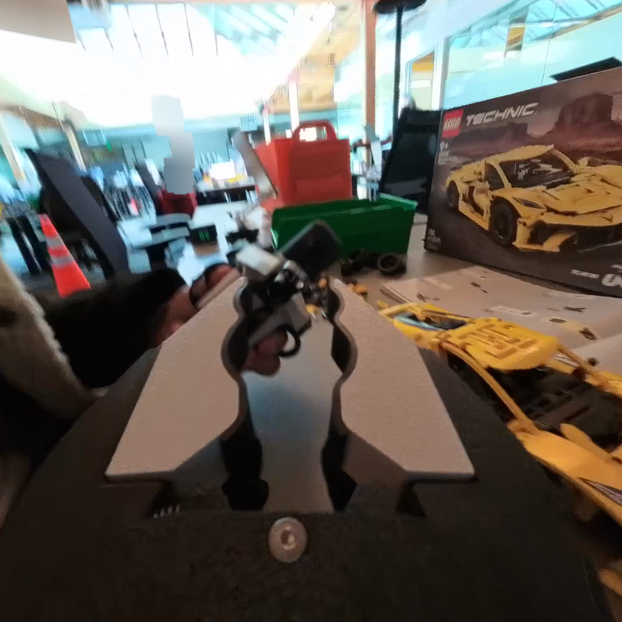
Please tell me the depth of the green bin at pixel (345,221) as seen from the camera. Give it in metres.
=> 0.65
I want to know how far the partly built yellow car at pixel (535,386) is from the camera. Give it in metres.
=> 0.24
How far is pixel (124,15) from me, looking through this camera? Give it in metres.
=> 4.20
What's the distance to pixel (124,473) from the camera position? Give it in metres.
=> 0.06
What is the distance between the camera and pixel (489,18)? Give it in metres.
=> 4.50
Give the depth of pixel (22,204) relative to the camera. Give it in metres.
=> 3.21
